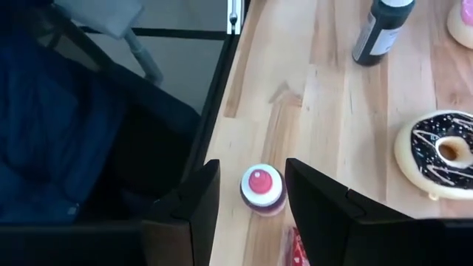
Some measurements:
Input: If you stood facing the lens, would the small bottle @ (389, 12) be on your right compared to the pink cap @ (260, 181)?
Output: no
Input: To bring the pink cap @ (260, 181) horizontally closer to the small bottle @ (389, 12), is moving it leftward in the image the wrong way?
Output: yes
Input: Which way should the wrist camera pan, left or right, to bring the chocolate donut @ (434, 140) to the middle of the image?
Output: right
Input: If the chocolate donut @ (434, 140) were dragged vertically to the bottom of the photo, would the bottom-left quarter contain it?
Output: no
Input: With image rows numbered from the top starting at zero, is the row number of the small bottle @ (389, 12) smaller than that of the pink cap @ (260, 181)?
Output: yes
